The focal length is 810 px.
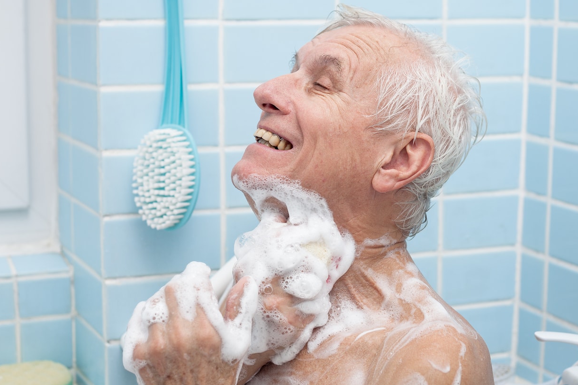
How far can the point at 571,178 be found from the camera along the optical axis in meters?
1.58

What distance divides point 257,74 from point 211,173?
8.0 inches

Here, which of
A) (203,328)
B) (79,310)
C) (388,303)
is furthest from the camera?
(79,310)

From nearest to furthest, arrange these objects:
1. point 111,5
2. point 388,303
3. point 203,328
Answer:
1. point 203,328
2. point 388,303
3. point 111,5

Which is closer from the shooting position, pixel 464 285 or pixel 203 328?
pixel 203 328

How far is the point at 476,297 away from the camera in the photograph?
5.69ft

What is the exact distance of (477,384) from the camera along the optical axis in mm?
1009

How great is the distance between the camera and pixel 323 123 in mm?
1090

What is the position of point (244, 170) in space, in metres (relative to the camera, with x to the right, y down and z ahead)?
(-0.06, -0.03, 1.11)

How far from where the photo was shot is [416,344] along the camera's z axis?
1.02 metres

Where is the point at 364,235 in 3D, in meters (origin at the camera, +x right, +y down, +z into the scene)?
(0.11, 0.06, 1.15)

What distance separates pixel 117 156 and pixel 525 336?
96 cm

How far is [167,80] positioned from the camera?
1426 millimetres

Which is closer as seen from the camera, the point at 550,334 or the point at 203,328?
the point at 203,328

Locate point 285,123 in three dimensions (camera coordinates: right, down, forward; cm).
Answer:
(0, -10, 111)

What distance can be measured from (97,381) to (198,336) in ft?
2.23

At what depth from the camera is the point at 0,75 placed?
1.72 metres

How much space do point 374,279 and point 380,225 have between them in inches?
3.1

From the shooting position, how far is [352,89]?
1108mm

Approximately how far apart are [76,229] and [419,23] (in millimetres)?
808

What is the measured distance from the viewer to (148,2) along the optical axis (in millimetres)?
1414

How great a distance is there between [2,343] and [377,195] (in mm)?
937

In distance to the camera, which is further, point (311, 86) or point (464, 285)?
point (464, 285)
